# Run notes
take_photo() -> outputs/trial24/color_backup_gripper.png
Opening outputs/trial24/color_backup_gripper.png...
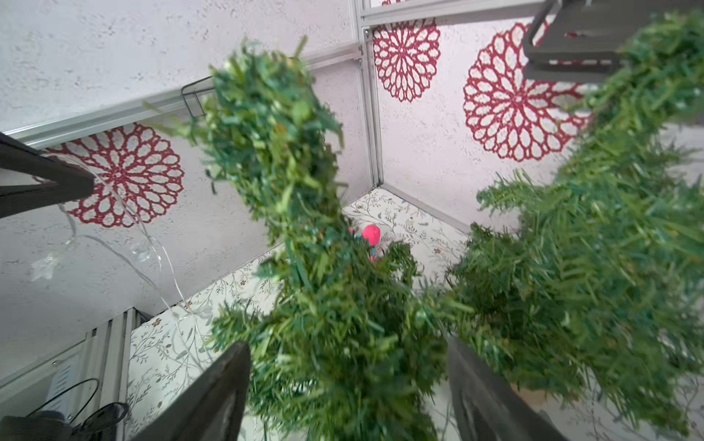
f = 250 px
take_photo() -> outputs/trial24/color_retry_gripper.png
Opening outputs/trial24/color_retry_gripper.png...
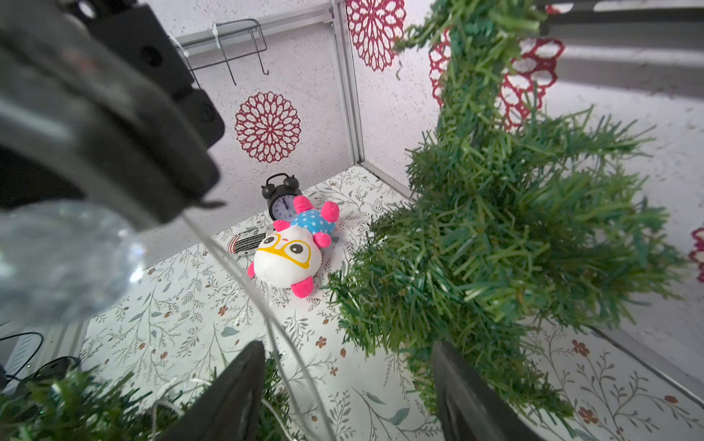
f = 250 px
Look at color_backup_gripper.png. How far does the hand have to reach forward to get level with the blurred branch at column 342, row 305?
0.024 meters
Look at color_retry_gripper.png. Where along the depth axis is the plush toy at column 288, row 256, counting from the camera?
0.430 meters
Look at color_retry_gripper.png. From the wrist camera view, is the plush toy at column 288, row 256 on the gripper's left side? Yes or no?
Yes
